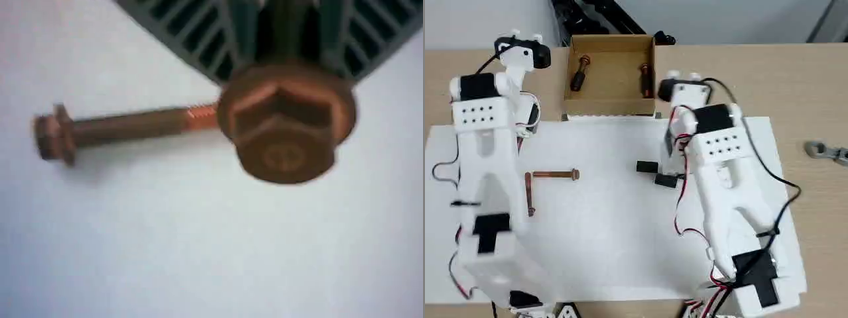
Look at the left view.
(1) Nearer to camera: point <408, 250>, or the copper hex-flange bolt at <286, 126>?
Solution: the copper hex-flange bolt at <286, 126>
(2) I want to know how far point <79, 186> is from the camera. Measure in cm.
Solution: 23.3 cm
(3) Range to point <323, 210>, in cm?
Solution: 23.3 cm
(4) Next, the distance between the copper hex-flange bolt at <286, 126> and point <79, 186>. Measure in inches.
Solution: 8.1 in
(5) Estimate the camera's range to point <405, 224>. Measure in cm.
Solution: 23.5 cm
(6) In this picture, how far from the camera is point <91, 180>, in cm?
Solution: 23.1 cm
